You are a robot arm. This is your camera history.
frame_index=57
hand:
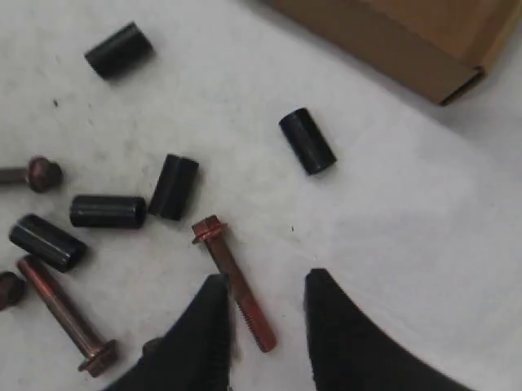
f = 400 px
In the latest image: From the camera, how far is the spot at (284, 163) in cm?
21.3 cm

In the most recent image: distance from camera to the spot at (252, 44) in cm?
22.0 cm

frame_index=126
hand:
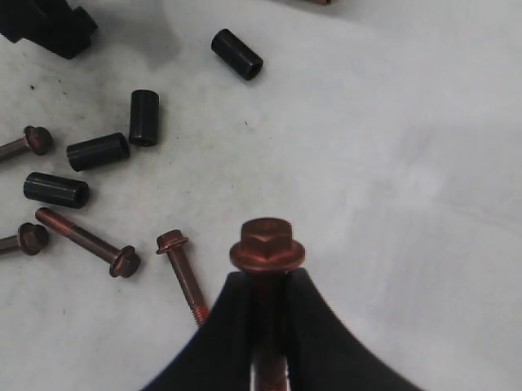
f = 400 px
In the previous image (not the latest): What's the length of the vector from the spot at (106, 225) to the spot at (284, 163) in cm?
9.5 cm

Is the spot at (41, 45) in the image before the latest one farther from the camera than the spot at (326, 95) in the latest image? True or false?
false

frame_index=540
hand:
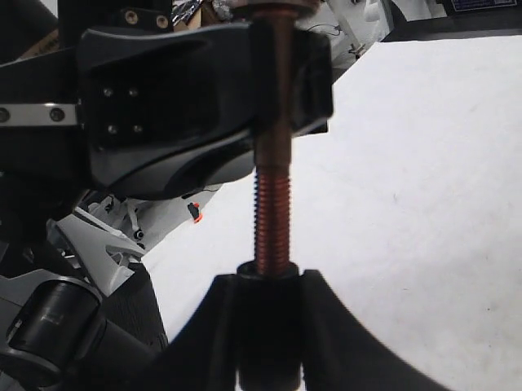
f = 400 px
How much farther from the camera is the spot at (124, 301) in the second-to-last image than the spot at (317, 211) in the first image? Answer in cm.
3.6 cm

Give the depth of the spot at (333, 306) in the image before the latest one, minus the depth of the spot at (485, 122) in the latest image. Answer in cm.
-20.6 cm

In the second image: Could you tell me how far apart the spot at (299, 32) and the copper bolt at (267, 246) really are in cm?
22.1 cm

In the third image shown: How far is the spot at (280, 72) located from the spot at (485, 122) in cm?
42.9 cm

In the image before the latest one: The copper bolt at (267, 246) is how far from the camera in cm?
9.7 cm

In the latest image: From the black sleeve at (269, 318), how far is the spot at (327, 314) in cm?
2.0 cm

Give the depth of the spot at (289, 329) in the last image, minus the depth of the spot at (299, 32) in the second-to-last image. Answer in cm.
-17.7 cm

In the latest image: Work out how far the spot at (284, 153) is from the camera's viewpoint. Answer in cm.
10.2 cm

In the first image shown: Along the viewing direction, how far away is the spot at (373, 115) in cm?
21.5 cm

